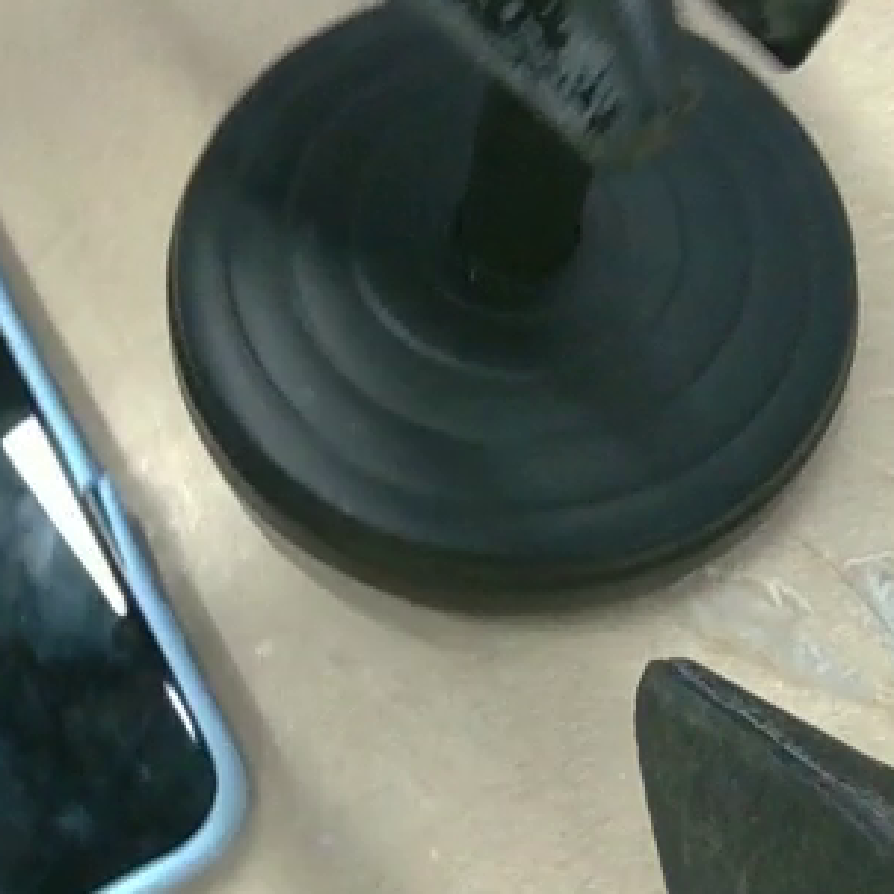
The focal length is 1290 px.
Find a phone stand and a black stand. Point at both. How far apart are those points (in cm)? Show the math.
Phone stand: at (510, 264), depth ~ 20.4 cm
Black stand: at (510, 341), depth ~ 20.4 cm
Offset across the image ~ 1.2 cm
Depth offset = 20.4 - 20.4 = 0.0 cm
Total distance = sqrt(offset across the image**2 + depth offset**2) = sqrt(1.2**2 + 0.0**2) = 1.2 cm
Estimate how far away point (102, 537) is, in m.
0.213
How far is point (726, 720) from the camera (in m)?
0.121
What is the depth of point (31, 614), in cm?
21.1
